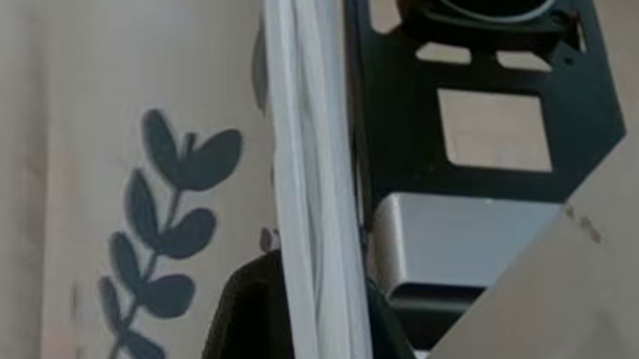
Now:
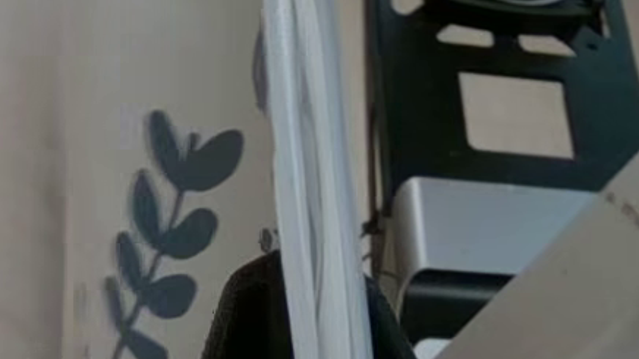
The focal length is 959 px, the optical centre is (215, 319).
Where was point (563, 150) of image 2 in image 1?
[541, 162]
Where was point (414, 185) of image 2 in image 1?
[394, 200]
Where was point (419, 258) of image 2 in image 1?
[400, 271]
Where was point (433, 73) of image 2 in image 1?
[412, 90]
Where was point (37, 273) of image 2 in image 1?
[13, 295]
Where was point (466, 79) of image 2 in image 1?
[445, 96]
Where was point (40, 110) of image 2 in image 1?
[16, 138]
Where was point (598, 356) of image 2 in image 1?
out of view
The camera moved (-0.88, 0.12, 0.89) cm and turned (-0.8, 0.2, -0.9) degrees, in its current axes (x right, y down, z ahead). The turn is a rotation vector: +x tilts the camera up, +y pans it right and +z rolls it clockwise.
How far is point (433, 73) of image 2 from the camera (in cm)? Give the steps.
Same point in image 1: (412, 90)
Lens distortion: small
Without the rotation = (412, 90) rotated by (0.8, -0.2, 0.9) degrees = (413, 79)
Shift in x = 413 − 433 = -20 px
Pixels from centre = 413 − 215 = 198 px
Depth = (focal length × move right − pixels from centre × move ahead) ÷ shift = (959 × (-0.88) − 198 × 0.89) ÷ (-20) = (-843.92 − 176.22) ÷ (-20) = -1020.14 ÷ (-20) = 51.0 cm
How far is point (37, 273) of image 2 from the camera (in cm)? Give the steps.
Same point in image 1: (13, 295)
Lens distortion: small
Without the rotation = (13, 295) rotated by (0.8, -0.2, 0.9) degrees = (10, 278)
Shift in x = 10 − 37 = -27 px
Pixels from centre = 10 − 215 = -205 px
Depth = (focal length × move right − pixels from centre × move ahead) ÷ shift = (959 × (-0.88) − (-205) × 0.89) ÷ (-27) = (-843.92 − (-182.45)) ÷ (-27) = -661.47 ÷ (-27) = 24.5 cm
